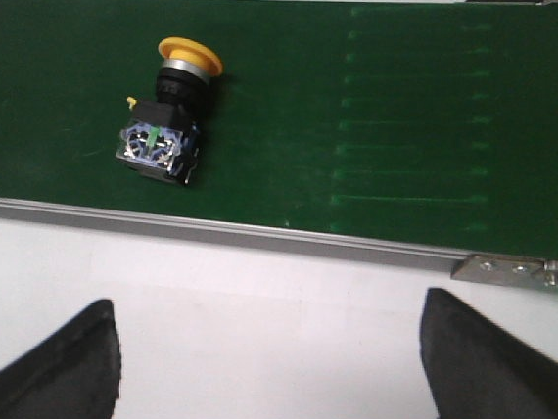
1. Would you say the point at x=542, y=46 lies more than 60 cm from where the camera is?
A: No
B: Yes
A
2. So how far is the point at x=219, y=210 from the point at x=163, y=311?
A: 5.1 cm
B: 21.0 cm
C: 10.3 cm
C
3. I'd like the distance from the camera to the point at x=524, y=4.
A: 28.6 cm
B: 55.1 cm
A
4. If I'm looking through this camera, how far away is the point at x=163, y=311?
A: 18.3 cm
B: 115.1 cm
C: 33.7 cm
D: 62.3 cm
C
5. Out of the point at x=496, y=177 and the point at x=226, y=322, which is closer in?
A: the point at x=496, y=177
B: the point at x=226, y=322
A
6. How far does the camera sit from the point at x=145, y=316?
A: 33.8 cm
B: 15.7 cm
C: 23.1 cm
D: 10.7 cm
A
